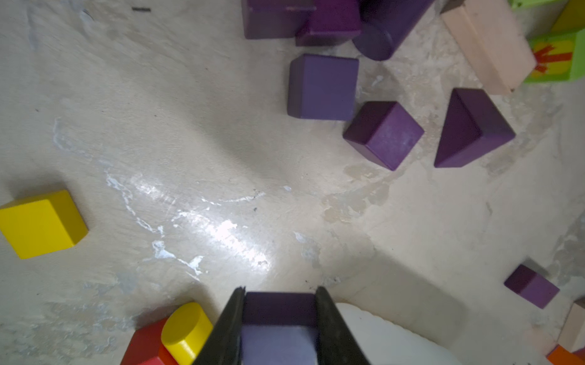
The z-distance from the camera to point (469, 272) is 9.3 in.
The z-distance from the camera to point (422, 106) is 6.3 in.
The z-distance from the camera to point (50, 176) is 4.6 in.
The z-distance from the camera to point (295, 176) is 6.1 in.
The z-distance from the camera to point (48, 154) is 4.4 in.
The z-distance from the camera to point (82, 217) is 5.0 in.
